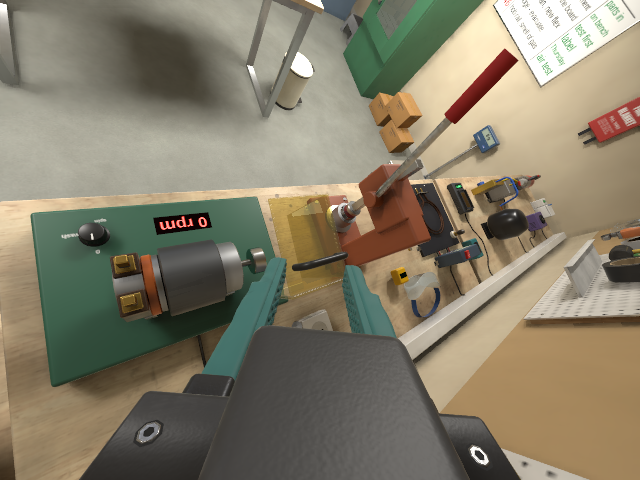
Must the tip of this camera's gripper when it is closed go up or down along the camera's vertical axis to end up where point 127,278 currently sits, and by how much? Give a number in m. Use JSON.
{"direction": "down", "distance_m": 0.035}

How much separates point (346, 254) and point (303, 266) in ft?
0.216

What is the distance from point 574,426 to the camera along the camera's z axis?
34.7 centimetres

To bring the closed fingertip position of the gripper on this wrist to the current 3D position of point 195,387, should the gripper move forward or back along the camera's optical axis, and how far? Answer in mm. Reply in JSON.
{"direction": "back", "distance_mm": 104}

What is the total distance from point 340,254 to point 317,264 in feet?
0.132

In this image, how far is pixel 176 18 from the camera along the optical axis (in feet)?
6.122

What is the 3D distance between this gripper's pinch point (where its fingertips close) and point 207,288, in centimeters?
30.7

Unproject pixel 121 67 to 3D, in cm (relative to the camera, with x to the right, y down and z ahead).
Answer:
(-129.0, -112.1, 152.4)

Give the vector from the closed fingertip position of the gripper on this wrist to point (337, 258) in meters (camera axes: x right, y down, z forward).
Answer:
(0.027, 0.001, 0.143)

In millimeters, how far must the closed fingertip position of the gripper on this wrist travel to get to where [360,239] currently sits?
527

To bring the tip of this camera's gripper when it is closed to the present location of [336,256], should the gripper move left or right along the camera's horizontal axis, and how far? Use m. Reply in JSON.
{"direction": "right", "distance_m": 0.025}

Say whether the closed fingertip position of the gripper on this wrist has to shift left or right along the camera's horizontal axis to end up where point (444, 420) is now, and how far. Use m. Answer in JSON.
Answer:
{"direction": "right", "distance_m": 0.033}

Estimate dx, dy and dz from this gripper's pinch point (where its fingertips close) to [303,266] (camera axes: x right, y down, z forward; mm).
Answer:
(-17, 10, 122)

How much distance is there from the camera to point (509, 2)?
2.062m

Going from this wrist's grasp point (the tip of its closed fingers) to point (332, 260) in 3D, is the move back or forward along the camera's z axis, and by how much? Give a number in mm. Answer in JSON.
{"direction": "forward", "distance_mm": 138}

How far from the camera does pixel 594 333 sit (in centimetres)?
55.3

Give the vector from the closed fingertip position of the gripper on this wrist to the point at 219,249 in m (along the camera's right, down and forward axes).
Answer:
(-0.185, -0.005, 0.272)

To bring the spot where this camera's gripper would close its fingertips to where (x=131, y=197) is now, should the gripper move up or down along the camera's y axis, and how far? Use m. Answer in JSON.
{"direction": "up", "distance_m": 0.121}

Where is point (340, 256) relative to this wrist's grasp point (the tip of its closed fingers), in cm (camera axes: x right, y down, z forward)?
(3.1, -0.1, 14.6)

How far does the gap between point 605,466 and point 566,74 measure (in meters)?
2.788
